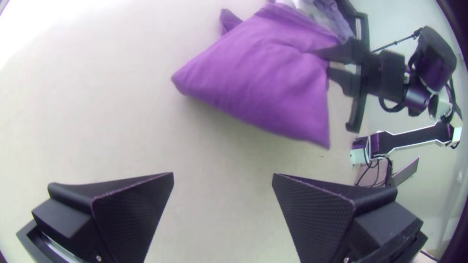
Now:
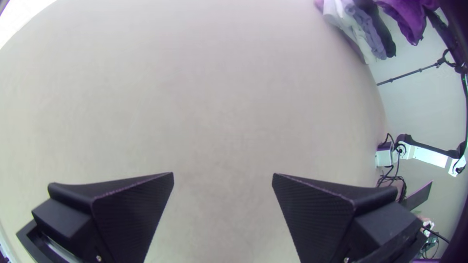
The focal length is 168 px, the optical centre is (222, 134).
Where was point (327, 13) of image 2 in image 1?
[282, 3]
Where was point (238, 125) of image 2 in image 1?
[169, 204]
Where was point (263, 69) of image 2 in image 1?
[189, 128]
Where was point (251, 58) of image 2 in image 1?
[171, 119]
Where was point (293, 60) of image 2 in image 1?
hidden
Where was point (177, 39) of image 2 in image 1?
[89, 125]
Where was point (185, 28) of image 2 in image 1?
[93, 107]
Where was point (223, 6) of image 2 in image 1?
[134, 49]
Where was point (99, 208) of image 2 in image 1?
on the gripper
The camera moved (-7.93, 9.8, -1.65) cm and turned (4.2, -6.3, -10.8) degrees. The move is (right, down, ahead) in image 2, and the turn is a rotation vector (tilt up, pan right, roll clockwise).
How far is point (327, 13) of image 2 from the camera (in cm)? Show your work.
Same point in image 1: (282, 3)
Lens distortion: too large to triangulate
Depth: about 33.2 cm
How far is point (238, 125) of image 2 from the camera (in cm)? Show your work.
Same point in image 1: (169, 204)
Lens distortion: too large to triangulate
Depth: about 20.3 cm
